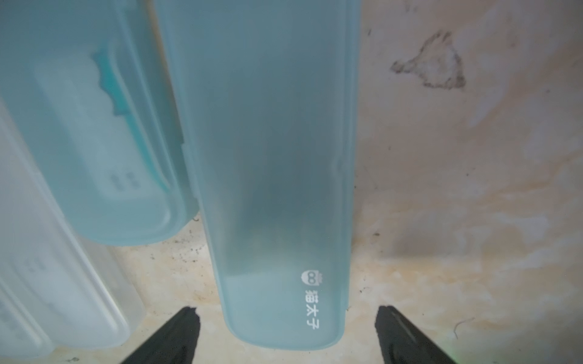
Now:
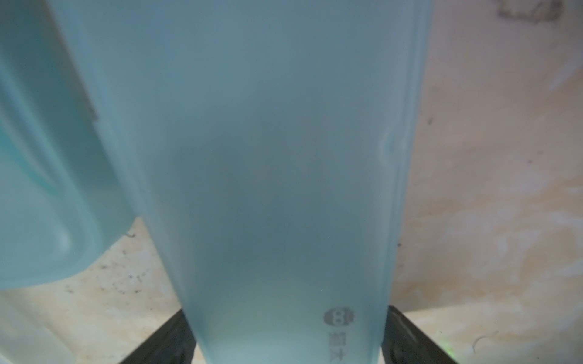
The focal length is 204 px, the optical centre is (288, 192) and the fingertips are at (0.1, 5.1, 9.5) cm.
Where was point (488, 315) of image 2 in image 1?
[461, 301]
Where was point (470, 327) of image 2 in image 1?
[448, 311]
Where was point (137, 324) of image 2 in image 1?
[190, 287]
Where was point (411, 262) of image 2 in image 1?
[389, 249]
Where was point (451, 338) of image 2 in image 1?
[433, 321]
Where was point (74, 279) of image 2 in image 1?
[156, 249]
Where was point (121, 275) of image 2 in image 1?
[185, 248]
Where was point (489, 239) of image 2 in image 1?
[449, 232]
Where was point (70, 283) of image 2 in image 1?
[154, 252]
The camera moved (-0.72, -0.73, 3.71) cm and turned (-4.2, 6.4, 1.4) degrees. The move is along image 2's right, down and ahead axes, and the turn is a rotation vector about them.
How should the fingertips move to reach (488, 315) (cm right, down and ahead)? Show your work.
Same point in image 1: (461, 301)
Lens distortion: small
Corrected for the turn = (461, 301) rotated by (4.2, -6.4, -1.4) degrees = (422, 271)
Parallax in x = 422 - 488 = -66 px
Pixels from centre = 422 - 288 = 134 px
Depth = (focal length * move right - pixels from centre * move ahead) / parallax = (204 * (-0.72) - 134 * 3.71) / (-66) = (-146.88 - 497.14) / (-66) = -644.02 / (-66) = 9.8 cm
Right of the camera ≈ 9.6 cm
Down from the camera ≈ 5.5 cm
From the fingertips = (right, down, depth) - fingertips = (9.6, 5.5, 9.8) - (0.1, 5.1, 9.5) = (9.5, 0.4, 0.3) cm
Between the fingers? no
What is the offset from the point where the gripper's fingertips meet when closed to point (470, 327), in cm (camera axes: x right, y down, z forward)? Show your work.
Same point in image 1: (448, 311)
Lens distortion: small
Corrected for the turn = (448, 311) rotated by (4.2, -6.4, -1.4) degrees = (412, 281)
Parallax in x = 412 - 470 = -58 px
Pixels from centre = 412 - 288 = 124 px
Depth = (focal length * move right - pixels from centre * move ahead) / parallax = (204 * (-0.72) - 124 * 3.71) / (-58) = (-146.88 - 460.04) / (-58) = -606.92 / (-58) = 10.5 cm
Right of the camera ≈ 9.4 cm
Down from the camera ≈ 6.5 cm
From the fingertips = (right, down, depth) - fingertips = (9.4, 6.5, 10.5) - (0.1, 5.1, 9.5) = (9.3, 1.4, 1.0) cm
Between the fingers? no
